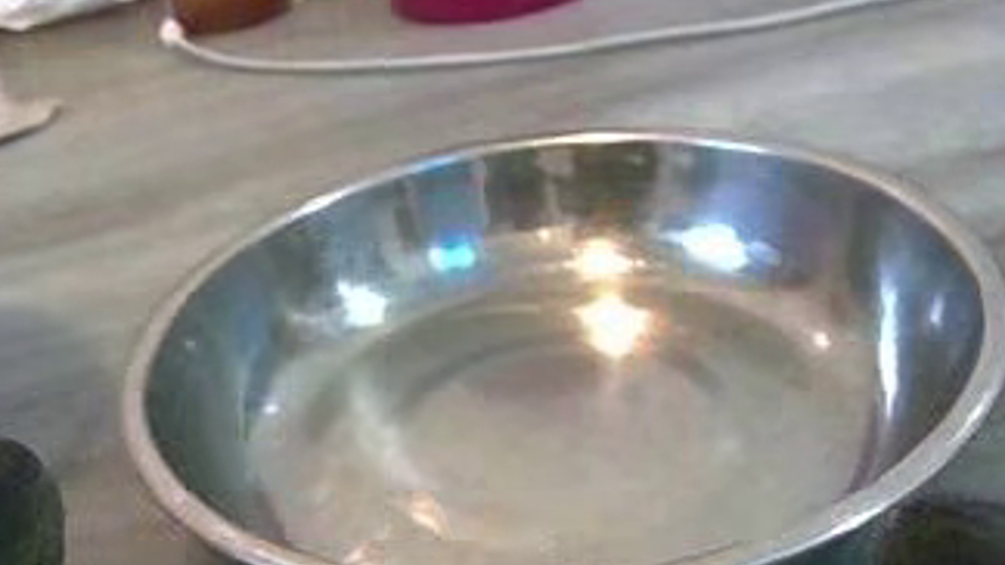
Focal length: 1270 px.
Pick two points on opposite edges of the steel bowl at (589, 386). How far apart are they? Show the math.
Actual size ≈ 14.6 cm
Edges: (125, 386), (1000, 386)
Size in pixels = 1000 − 125 = 875 px
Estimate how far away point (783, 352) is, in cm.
24.1
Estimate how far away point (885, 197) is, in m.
0.24
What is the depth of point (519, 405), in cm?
25.0
